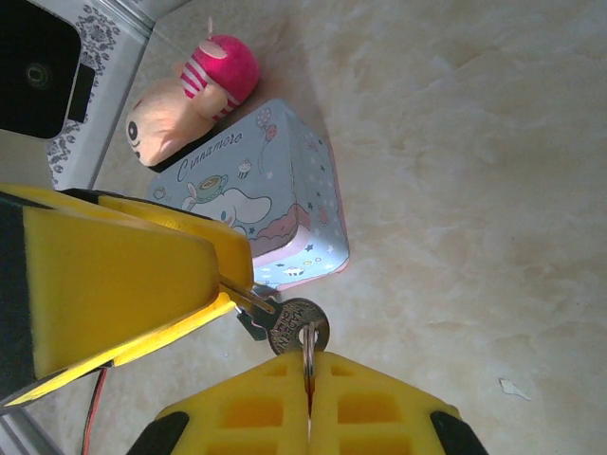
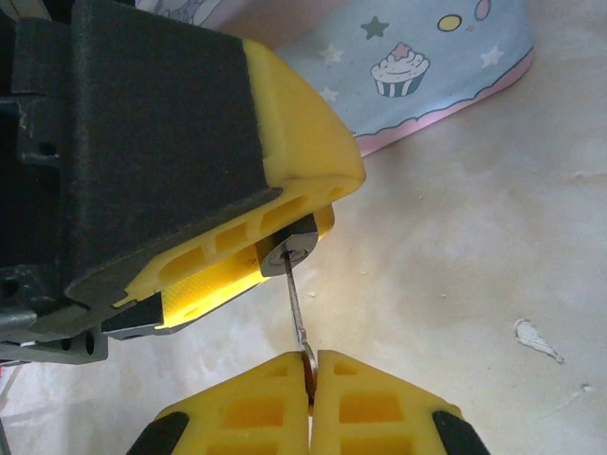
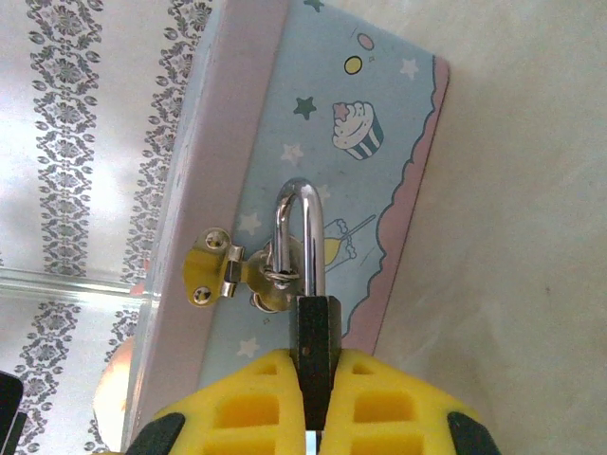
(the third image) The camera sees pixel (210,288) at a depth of 10.3 cm.
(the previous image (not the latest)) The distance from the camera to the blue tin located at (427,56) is 10.8 cm.
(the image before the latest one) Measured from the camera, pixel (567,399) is 8.7 cm away.
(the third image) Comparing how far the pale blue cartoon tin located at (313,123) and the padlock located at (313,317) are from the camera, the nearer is the padlock.
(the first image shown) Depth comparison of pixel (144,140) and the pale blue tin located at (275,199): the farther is pixel (144,140).
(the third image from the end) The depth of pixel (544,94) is 24.5 cm.
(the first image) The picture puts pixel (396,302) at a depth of 26.1 cm.
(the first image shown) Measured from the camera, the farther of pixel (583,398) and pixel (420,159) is pixel (420,159).
